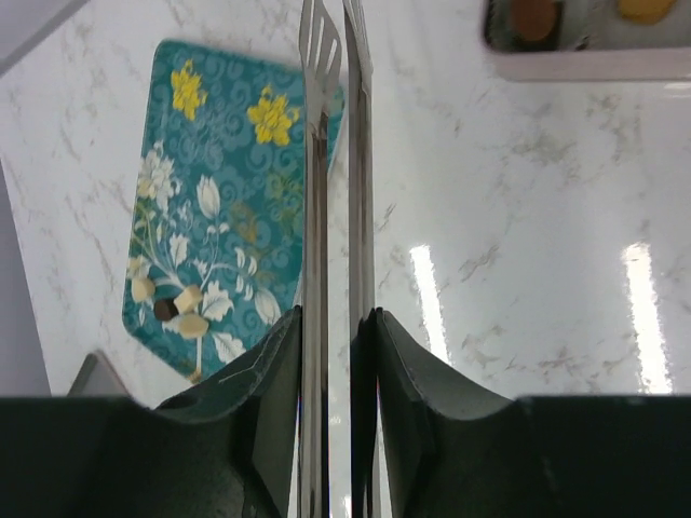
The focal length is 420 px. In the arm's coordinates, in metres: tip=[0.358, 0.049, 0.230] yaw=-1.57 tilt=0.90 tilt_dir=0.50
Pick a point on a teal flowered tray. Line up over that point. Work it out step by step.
Teal flowered tray: at (217, 221)
Where the gripper would land: (338, 318)
Gap right in the image: about -0.286 m
Gap up in the image: about 0.029 m
Image right, in the arm's axes = (cos(yaw), sin(yaw)) = (cos(-1.57), sin(-1.57)) = (0.001, -1.000)
Image up, in the arm's axes = (-sin(yaw), cos(yaw)) = (1.000, 0.001)
Move = gap right * image right + gap up * image up = -0.286 * (0.001, -1.000) + 0.029 * (1.000, 0.001) = (0.029, 0.286) m
New position = tip + move = (0.358, 0.049) + (0.029, 0.286) = (0.387, 0.335) m
Distance to move = sqrt(0.029^2 + 0.286^2) = 0.287 m
Lined up before the move (within 0.02 m)? 0.287 >= 0.02, so no
